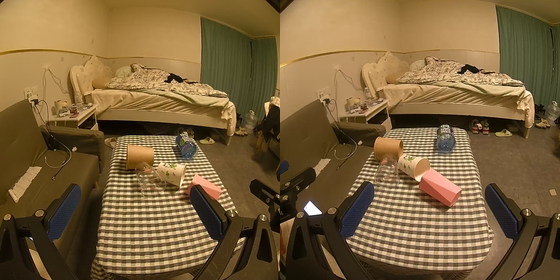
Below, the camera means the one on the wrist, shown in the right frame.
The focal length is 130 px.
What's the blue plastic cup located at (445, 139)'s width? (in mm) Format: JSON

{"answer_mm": 66}

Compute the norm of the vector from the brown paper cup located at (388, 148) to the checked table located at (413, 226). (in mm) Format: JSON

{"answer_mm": 258}

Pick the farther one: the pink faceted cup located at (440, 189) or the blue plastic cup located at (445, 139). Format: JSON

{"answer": "blue plastic cup"}

